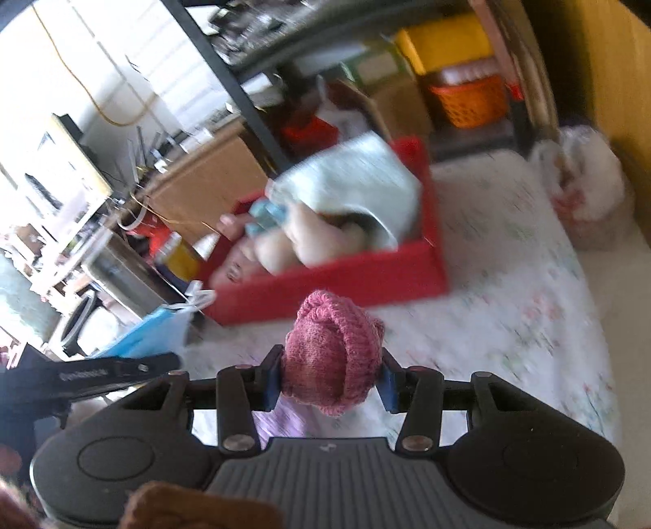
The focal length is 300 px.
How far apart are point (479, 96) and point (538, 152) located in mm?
213

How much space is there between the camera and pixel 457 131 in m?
0.637

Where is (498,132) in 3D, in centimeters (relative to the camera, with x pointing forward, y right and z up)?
(56.8, 40.0, 35.4)

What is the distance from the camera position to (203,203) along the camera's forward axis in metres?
0.786

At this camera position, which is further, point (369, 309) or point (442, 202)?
point (442, 202)

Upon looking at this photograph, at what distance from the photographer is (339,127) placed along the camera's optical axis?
26.17 inches

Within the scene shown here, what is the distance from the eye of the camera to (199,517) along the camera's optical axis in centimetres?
3.3

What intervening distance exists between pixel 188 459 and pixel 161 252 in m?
0.361

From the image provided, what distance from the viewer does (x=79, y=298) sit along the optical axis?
134.3 cm

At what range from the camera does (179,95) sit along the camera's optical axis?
81.7 centimetres

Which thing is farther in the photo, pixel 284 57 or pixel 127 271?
pixel 284 57

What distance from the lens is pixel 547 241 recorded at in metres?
0.227

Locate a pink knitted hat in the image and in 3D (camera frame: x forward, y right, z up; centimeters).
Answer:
(332, 358), at (11.2, 0.2, -2.9)

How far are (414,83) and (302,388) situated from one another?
0.725 metres

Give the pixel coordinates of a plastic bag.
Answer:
[582,191]

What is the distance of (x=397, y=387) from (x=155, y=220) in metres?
0.993

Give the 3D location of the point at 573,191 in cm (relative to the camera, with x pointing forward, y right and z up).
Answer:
(40.4, 45.0, 16.7)

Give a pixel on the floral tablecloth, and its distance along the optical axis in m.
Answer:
[509,293], 0.222 m

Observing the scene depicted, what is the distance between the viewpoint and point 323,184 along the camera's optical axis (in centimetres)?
25.3

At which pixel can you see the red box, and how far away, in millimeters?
(338, 276), 253 millimeters

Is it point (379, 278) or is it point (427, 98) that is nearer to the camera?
point (379, 278)
